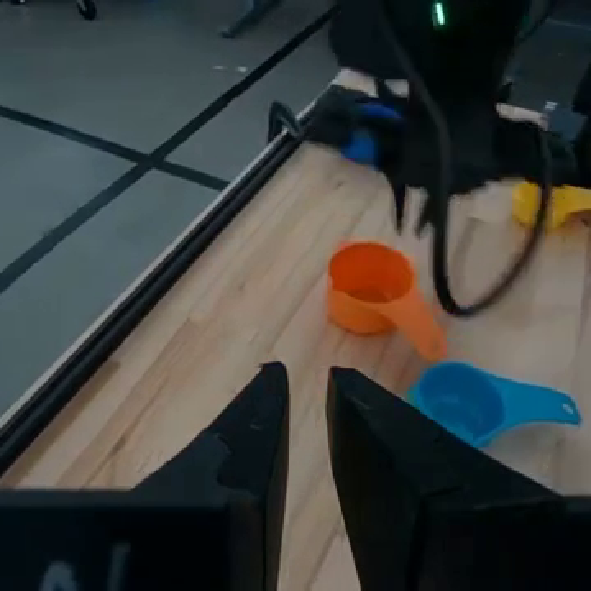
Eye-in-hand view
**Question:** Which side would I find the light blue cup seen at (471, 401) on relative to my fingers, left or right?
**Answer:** Right

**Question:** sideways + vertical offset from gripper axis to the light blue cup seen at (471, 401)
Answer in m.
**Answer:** 0.159 metres to the right; 0.173 metres down

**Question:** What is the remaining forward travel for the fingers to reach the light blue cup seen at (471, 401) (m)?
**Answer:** Around 0.289 metres

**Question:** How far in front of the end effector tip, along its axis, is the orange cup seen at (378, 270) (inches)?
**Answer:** Around 16.2 inches

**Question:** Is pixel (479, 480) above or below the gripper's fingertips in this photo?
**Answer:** Below

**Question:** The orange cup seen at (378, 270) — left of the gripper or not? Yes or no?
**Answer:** No

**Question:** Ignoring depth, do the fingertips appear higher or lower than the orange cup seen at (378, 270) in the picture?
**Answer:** Lower

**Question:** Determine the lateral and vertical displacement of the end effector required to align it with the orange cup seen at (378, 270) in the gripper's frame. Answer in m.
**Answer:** 0.100 metres to the right; 0.097 metres down

